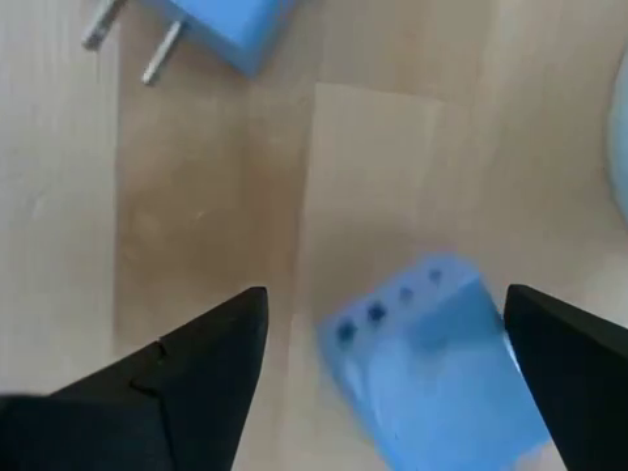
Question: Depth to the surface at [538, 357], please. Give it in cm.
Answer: 8.7 cm

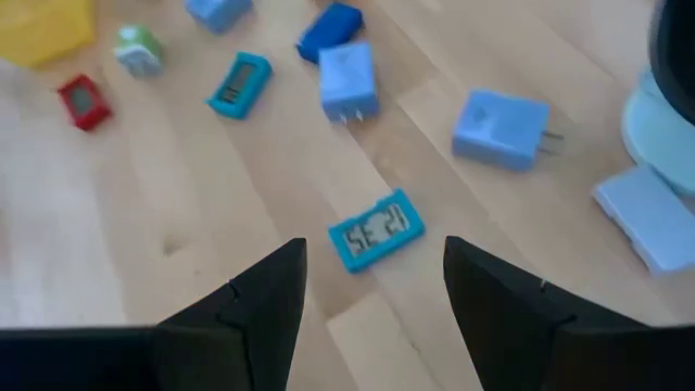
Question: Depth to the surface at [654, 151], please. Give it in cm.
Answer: 23.4 cm

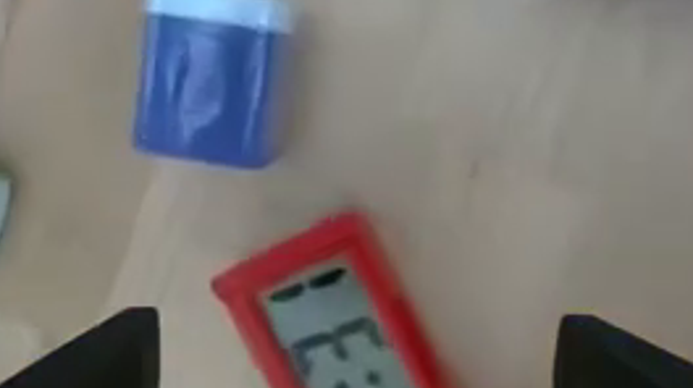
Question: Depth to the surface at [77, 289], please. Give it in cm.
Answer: 20.4 cm

